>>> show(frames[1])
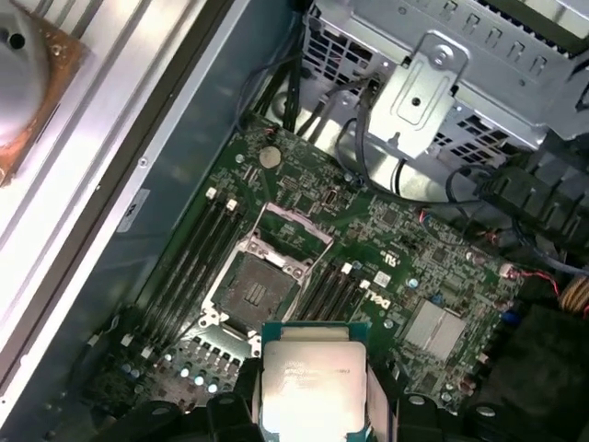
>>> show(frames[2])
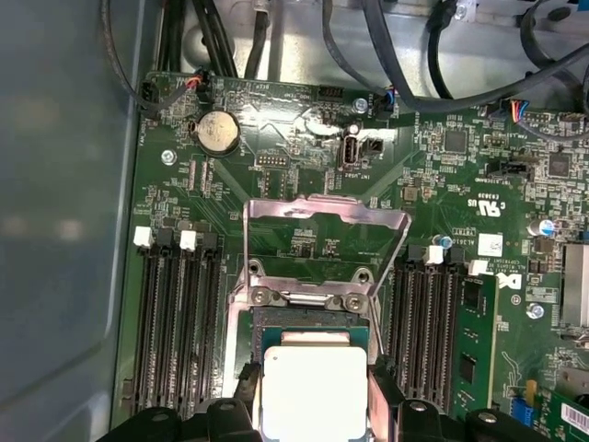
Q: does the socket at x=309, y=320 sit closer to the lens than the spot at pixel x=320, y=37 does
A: Yep
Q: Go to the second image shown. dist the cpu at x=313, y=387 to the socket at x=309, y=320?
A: The straight-line distance between the cpu at x=313, y=387 and the socket at x=309, y=320 is 26 mm.
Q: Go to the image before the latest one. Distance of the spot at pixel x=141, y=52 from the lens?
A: The camera sees the spot at pixel x=141, y=52 at a depth of 350 mm.
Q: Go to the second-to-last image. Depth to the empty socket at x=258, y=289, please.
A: Measured from the camera, the empty socket at x=258, y=289 is 332 mm away.
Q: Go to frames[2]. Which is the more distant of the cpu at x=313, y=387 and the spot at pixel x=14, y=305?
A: Between the cpu at x=313, y=387 and the spot at pixel x=14, y=305, the object deeper in the scene is the cpu at x=313, y=387.
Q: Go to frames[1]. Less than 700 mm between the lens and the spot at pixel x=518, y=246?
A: Yep
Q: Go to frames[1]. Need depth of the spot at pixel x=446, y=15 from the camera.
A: The spot at pixel x=446, y=15 is at a depth of 256 mm.
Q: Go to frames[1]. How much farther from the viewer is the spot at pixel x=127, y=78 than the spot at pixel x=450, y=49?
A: Compared with the spot at pixel x=450, y=49, the spot at pixel x=127, y=78 is farther from the lens by 94 mm.
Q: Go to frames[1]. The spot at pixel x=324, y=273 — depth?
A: The camera is separated from the spot at pixel x=324, y=273 by 331 mm.
